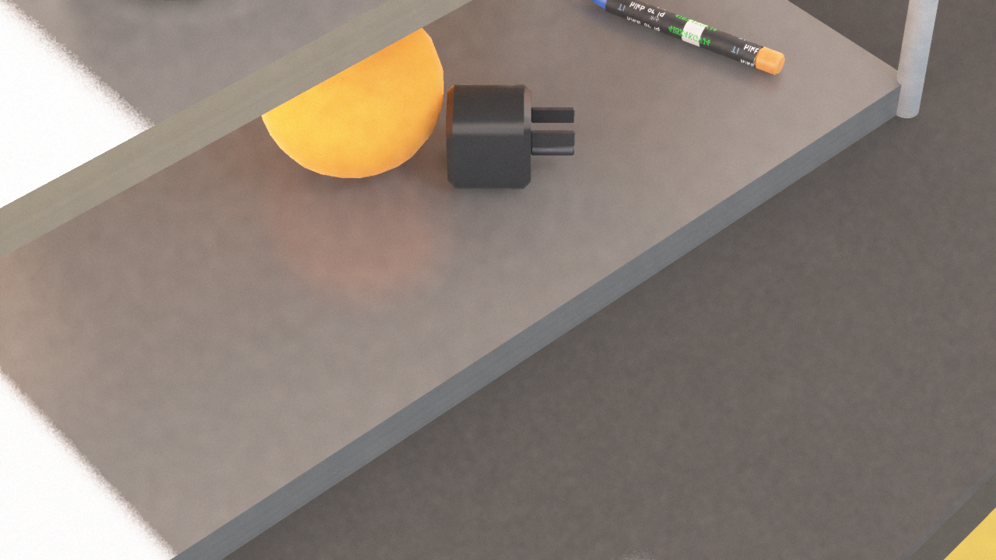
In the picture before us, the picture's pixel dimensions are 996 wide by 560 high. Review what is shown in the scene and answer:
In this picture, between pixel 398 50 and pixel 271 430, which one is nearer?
pixel 271 430

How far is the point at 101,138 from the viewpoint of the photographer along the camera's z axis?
541 mm

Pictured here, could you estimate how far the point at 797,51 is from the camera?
828 millimetres

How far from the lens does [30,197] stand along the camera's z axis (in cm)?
52.9

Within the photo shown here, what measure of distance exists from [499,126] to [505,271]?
0.052 meters

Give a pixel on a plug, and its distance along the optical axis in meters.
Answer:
(499, 135), 0.750 meters

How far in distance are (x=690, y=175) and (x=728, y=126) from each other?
32mm

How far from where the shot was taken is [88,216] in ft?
2.514

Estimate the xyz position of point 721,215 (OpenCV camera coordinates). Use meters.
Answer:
(0.083, -0.024, 0.774)

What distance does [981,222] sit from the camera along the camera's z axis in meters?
0.782

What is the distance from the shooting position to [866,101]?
0.807 meters

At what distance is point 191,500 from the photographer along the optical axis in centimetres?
67.4

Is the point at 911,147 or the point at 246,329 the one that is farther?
the point at 911,147

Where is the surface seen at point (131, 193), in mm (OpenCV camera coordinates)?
(-135, -32, 775)

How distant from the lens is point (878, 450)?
2.317ft

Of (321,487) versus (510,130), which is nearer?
(321,487)

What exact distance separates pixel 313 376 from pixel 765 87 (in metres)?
0.223

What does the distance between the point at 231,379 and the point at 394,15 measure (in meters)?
0.176
